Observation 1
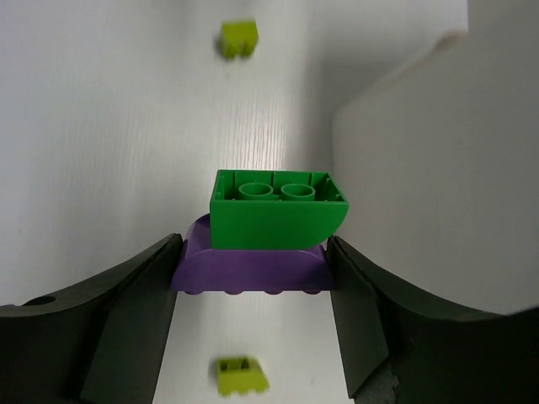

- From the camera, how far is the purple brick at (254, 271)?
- 0.119 meters
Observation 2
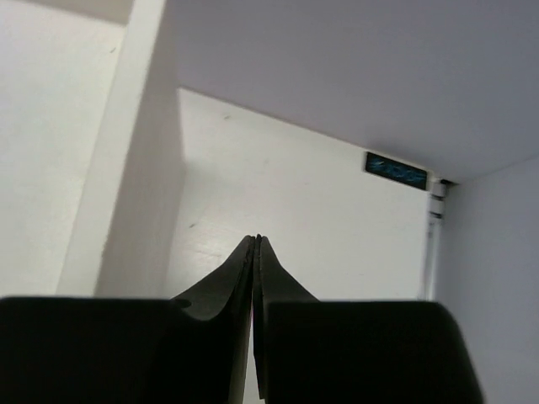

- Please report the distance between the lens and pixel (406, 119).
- 0.406 meters
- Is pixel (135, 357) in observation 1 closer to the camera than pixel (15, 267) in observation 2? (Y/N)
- Y
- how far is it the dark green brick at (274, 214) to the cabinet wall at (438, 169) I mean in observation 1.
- 0.141 meters
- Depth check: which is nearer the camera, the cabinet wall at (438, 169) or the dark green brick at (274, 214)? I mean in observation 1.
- The dark green brick
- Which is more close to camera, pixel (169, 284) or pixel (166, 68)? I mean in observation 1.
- Pixel (169, 284)
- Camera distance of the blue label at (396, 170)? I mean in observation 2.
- 0.487 meters
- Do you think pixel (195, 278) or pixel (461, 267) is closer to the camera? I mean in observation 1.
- Pixel (195, 278)
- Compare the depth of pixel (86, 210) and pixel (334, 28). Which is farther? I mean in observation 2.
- Pixel (334, 28)
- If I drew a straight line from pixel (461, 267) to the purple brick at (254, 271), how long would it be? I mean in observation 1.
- 0.136 meters
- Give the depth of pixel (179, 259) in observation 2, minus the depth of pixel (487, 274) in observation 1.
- 0.223 meters
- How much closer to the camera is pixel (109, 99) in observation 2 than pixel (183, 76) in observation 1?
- 0.167 meters
